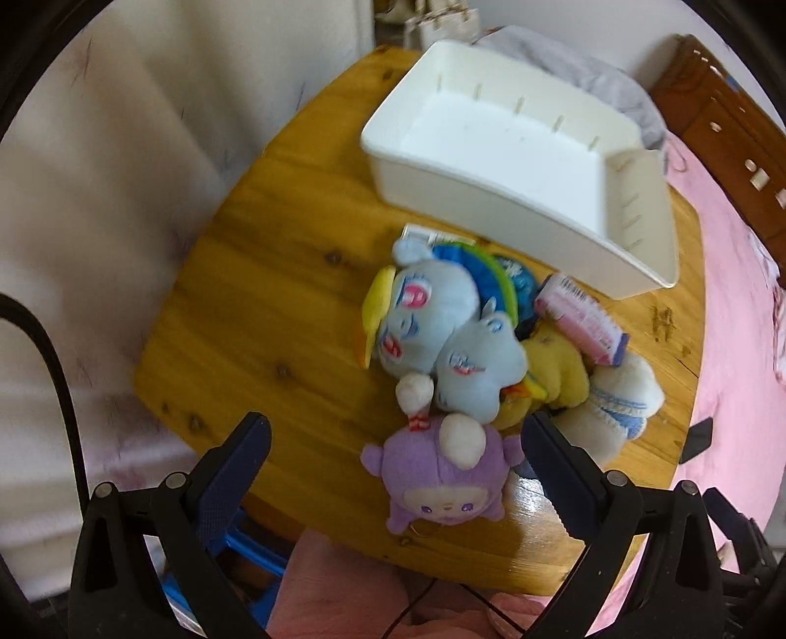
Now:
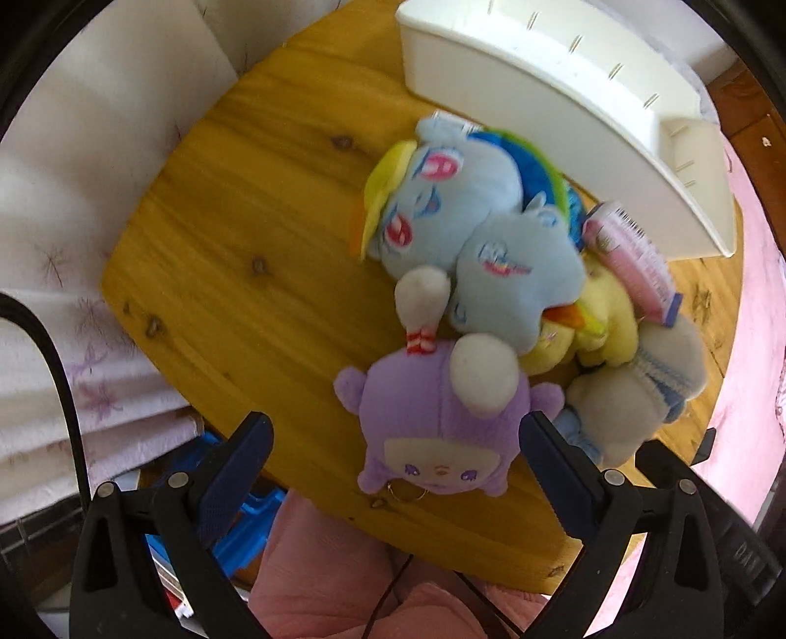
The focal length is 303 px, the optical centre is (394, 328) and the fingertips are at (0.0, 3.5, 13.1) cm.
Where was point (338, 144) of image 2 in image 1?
[329, 259]
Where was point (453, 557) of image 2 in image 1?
[475, 573]
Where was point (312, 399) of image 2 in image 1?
[342, 469]
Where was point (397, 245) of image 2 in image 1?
[392, 356]
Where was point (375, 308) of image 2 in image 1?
[382, 397]
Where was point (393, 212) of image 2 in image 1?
[385, 333]
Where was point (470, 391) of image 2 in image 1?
[455, 452]
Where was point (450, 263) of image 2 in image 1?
[431, 367]
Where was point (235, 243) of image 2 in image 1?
[258, 352]
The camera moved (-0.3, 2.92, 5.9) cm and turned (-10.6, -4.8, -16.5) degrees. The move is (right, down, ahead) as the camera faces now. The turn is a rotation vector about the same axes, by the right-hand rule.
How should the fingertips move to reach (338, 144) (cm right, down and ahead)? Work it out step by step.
Match in image 1: (329, 259)
Lens distortion: too large to triangulate
Depth ≈ 21.1 cm
Right of the camera ≈ -4.5 cm
Down from the camera ≈ -15.0 cm
From the fingertips = (right, down, depth) - fingertips = (-4.5, -15.0, 21.1) - (0.0, 3.5, 13.1) = (-4.5, -18.5, 8.0) cm
Is that point where the fingertips would close? no
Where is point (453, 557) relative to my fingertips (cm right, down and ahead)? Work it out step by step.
Match in image 1: (475, 573)
Lens distortion: too large to triangulate
Depth ≈ 18.5 cm
Right of the camera ≈ 4.7 cm
Down from the camera ≈ 18.1 cm
From the fingertips = (right, down, depth) - fingertips = (4.7, 18.1, 18.5) - (0.0, 3.5, 13.1) = (4.7, 14.6, 5.4) cm
Is that point where the fingertips would close? no
